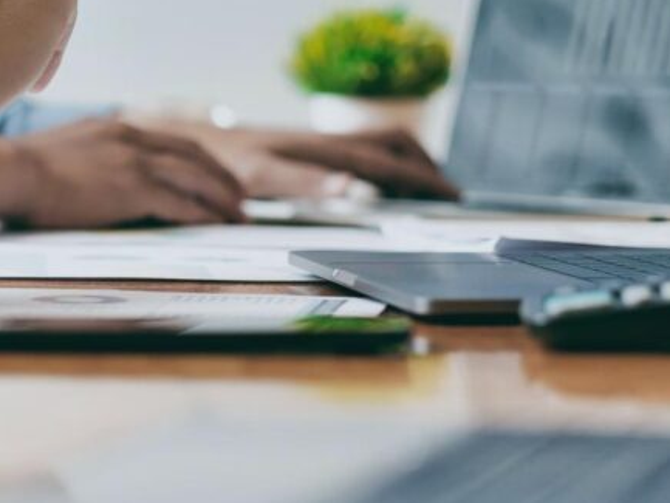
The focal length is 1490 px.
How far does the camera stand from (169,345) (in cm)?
44

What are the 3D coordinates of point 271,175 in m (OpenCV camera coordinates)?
(-0.05, -0.06, 1.22)

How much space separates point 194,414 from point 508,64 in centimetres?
95

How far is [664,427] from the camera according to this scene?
31 cm

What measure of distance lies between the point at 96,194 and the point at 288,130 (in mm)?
352

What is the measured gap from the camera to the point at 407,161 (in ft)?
4.07

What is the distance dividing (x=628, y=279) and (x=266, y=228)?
0.43 meters

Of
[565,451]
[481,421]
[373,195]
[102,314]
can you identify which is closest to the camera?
[565,451]

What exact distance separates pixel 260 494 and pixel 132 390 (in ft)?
0.47

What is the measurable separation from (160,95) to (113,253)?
1.92m

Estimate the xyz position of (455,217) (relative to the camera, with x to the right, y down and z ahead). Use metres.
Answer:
(0.09, -0.02, 1.09)

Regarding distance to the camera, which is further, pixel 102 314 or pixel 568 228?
pixel 568 228

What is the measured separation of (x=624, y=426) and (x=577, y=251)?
41 cm

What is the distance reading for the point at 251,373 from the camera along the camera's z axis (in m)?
0.42

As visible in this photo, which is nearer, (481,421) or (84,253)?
(481,421)

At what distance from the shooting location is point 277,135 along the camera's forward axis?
124 centimetres

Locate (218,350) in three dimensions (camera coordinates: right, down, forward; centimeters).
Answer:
(-3, 3, 45)

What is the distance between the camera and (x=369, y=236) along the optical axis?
896 mm

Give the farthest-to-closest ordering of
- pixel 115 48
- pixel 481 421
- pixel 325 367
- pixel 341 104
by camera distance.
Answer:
pixel 115 48
pixel 341 104
pixel 325 367
pixel 481 421

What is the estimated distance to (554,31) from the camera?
4.07 ft

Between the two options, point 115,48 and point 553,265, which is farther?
point 115,48

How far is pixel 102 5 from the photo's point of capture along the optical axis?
8.80ft

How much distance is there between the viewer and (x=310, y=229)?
0.97 m
